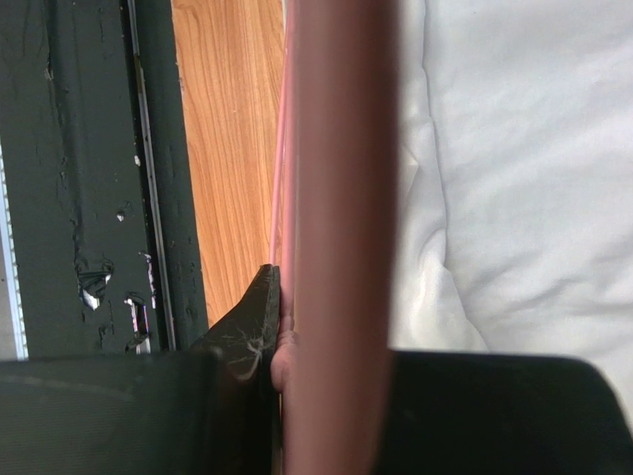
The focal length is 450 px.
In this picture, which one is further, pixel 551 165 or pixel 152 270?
pixel 152 270

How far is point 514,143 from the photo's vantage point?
263mm

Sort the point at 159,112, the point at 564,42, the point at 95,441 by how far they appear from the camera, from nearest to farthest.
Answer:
the point at 95,441, the point at 564,42, the point at 159,112

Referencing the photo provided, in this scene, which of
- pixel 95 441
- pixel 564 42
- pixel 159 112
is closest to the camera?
pixel 95 441

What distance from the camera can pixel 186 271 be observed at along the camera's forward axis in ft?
1.07

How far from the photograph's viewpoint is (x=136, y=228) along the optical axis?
324 millimetres

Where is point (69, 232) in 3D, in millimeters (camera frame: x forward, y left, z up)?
(330, 187, 4)

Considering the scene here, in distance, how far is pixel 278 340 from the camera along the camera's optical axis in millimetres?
92

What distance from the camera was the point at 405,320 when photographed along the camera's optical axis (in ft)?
0.83

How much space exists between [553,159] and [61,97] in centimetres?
33.7

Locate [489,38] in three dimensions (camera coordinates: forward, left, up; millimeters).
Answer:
(259, -99, 114)

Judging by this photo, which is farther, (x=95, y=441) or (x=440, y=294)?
(x=440, y=294)

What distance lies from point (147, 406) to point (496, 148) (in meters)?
0.27

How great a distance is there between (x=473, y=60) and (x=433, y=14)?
0.121ft

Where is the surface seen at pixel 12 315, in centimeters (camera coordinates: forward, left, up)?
(34.5, 24.3, -6.2)

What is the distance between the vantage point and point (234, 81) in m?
0.30

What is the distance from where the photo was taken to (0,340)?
34.8 centimetres

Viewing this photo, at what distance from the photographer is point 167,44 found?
1.034 feet

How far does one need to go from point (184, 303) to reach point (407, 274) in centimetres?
16.7

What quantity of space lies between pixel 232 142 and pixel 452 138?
144 millimetres

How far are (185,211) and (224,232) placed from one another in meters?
0.04

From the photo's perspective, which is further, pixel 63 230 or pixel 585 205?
pixel 63 230

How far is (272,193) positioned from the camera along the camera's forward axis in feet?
1.00
